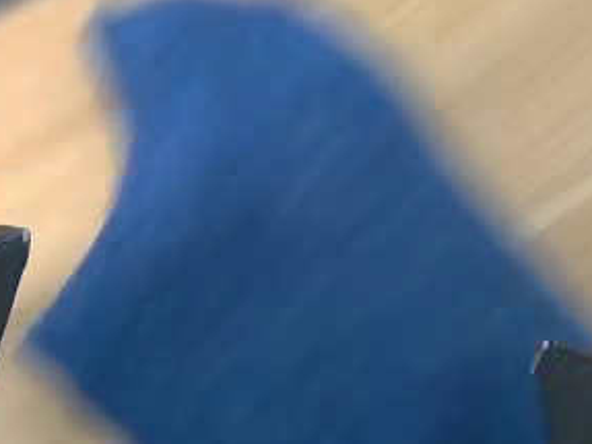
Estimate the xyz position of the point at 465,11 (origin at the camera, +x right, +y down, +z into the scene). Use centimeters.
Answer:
(4.1, -5.1, 20.7)

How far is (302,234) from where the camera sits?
0.516 feet

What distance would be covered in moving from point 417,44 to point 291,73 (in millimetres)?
38

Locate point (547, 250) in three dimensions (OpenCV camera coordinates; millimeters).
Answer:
(53, 6, 178)

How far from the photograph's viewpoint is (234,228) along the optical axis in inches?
6.13

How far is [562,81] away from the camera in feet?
0.648

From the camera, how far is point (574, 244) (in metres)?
0.179

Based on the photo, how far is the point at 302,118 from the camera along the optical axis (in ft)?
0.574

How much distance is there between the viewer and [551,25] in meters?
0.204

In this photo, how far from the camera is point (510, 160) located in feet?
0.618

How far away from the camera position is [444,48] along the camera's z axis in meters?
0.202

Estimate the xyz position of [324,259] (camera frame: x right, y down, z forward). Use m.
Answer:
(0.005, 0.007, 0.155)

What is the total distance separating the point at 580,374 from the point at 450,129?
0.099 metres

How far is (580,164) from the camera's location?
18.8 centimetres
